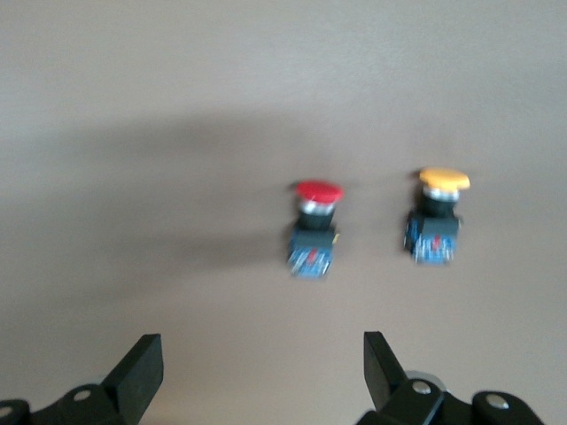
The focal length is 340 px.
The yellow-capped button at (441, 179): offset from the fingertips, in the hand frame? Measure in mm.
right 138 millimeters; up 74 millimeters; forward 120 millimeters
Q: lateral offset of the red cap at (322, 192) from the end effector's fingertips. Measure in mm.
right 41 millimeters
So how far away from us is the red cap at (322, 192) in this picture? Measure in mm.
277 millimeters
